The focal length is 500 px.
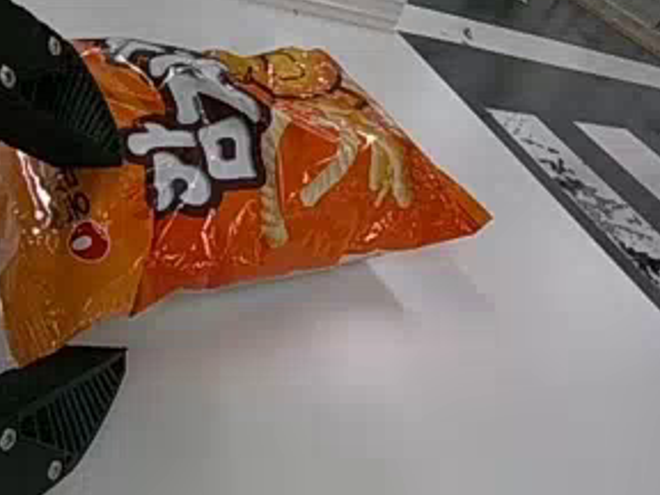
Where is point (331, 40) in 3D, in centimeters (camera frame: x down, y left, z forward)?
(-21.2, 0.0, 51.3)

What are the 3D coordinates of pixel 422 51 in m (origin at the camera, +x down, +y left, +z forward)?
(-1.163, -0.543, 3.011)

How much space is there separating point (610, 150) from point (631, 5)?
187.76 inches

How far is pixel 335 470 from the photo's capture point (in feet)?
0.631

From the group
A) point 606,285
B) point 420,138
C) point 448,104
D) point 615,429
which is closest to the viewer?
point 615,429

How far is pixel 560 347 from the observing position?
29.7 cm

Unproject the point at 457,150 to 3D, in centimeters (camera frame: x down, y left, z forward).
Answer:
(-8.3, -10.7, 43.3)

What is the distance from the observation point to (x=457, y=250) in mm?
327

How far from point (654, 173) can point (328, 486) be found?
334.2cm

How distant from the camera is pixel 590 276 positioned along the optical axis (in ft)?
1.192

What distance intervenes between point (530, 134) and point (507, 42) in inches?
59.94

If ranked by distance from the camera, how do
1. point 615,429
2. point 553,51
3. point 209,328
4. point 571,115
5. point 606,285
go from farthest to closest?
point 553,51 → point 571,115 → point 606,285 → point 615,429 → point 209,328

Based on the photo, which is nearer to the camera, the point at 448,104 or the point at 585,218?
the point at 448,104

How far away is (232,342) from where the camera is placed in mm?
217

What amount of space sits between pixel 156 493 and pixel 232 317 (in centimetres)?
8.3

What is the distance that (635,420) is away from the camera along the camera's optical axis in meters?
0.277

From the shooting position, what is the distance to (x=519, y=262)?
1.126ft

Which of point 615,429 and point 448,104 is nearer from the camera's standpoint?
point 615,429

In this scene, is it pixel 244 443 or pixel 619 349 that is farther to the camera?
pixel 619 349

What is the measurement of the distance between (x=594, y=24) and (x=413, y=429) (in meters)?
6.822

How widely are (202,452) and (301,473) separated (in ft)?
0.125

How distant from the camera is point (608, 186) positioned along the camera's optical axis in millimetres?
2558

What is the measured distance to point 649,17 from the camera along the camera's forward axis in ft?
20.691
